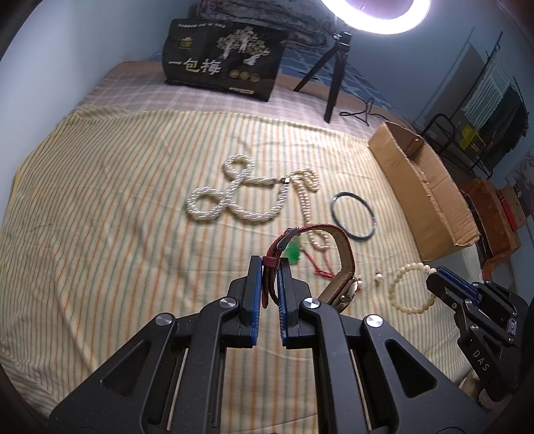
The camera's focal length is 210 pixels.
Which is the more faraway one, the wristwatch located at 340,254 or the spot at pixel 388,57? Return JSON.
{"result": "spot at pixel 388,57"}
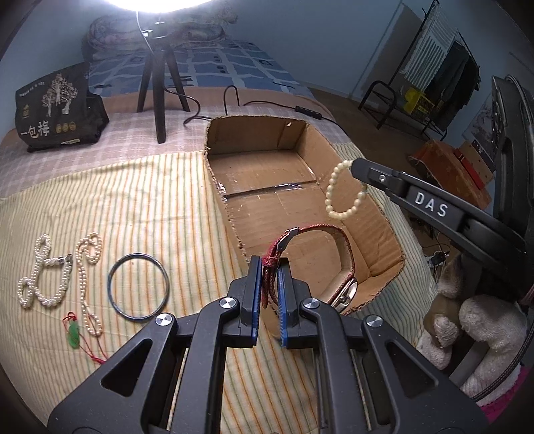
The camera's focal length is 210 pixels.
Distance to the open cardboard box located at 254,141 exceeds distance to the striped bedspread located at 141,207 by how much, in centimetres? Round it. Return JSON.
{"result_cm": 9}
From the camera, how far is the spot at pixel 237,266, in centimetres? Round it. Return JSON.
{"result_cm": 21}
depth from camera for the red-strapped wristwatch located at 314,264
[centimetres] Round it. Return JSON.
{"result_cm": 23}
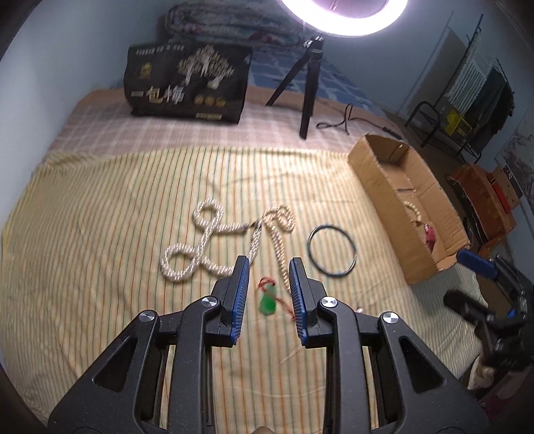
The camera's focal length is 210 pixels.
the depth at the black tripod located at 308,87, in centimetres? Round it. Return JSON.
{"result_cm": 33}
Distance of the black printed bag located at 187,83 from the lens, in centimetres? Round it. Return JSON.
{"result_cm": 28}
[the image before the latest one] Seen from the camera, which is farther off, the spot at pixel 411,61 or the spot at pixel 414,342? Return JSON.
{"result": "spot at pixel 411,61"}
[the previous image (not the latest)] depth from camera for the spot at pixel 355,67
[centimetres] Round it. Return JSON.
{"result_cm": 150}
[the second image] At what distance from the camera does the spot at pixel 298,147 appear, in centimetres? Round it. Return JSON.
{"result_cm": 34}
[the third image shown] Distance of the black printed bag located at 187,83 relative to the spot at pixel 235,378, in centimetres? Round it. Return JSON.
{"result_cm": 42}
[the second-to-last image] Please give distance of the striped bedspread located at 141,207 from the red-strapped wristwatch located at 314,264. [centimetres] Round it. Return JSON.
{"result_cm": 22}
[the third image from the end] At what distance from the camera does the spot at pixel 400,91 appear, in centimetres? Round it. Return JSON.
{"result_cm": 143}
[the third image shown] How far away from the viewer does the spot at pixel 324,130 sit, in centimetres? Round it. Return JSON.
{"result_cm": 41}
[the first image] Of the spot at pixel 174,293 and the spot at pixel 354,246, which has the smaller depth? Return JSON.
{"result": "spot at pixel 174,293"}
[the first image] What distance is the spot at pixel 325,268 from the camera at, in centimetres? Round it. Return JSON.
{"result_cm": 20}
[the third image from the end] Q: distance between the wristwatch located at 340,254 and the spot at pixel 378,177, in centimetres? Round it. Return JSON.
{"result_cm": 25}
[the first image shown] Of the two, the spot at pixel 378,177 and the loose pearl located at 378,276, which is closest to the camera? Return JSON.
{"result": "loose pearl located at 378,276"}
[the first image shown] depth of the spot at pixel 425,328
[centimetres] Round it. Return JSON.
{"result_cm": 18}
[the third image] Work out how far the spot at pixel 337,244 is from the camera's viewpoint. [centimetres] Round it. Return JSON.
{"result_cm": 25}
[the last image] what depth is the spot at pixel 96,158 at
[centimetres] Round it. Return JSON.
{"result_cm": 23}
